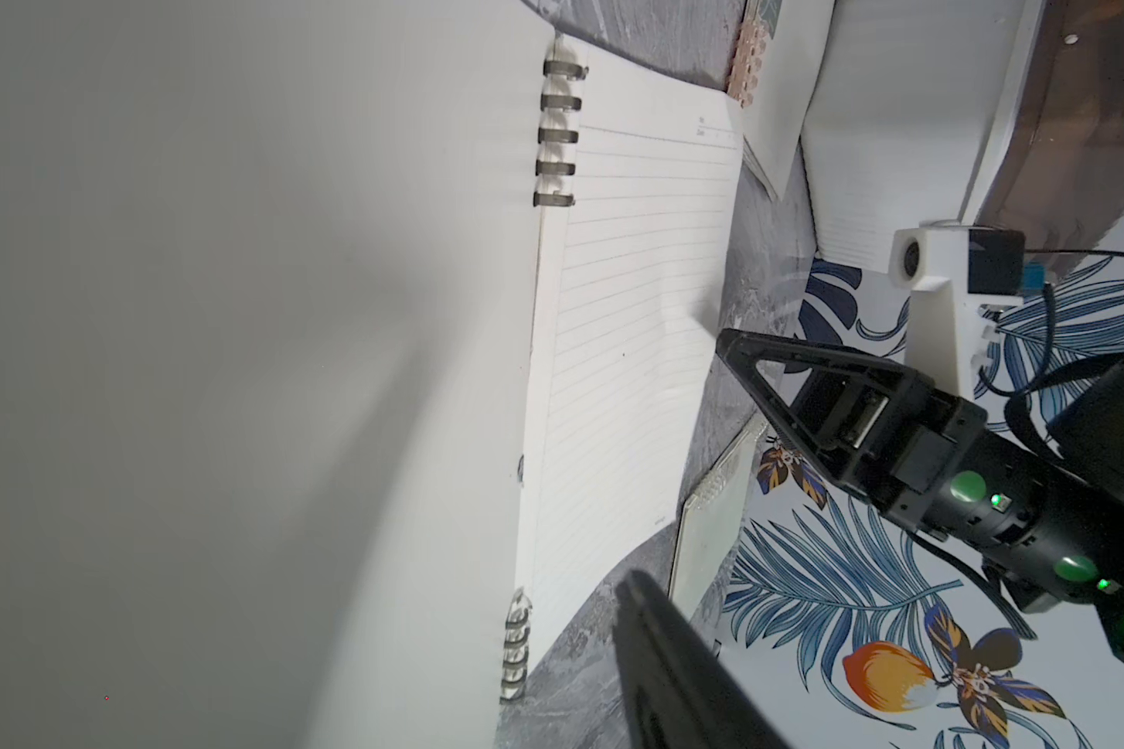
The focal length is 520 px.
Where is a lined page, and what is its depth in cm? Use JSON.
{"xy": [636, 244], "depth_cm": 24.7}
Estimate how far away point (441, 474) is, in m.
0.173
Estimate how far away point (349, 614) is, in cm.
7.8
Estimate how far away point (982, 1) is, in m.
0.385
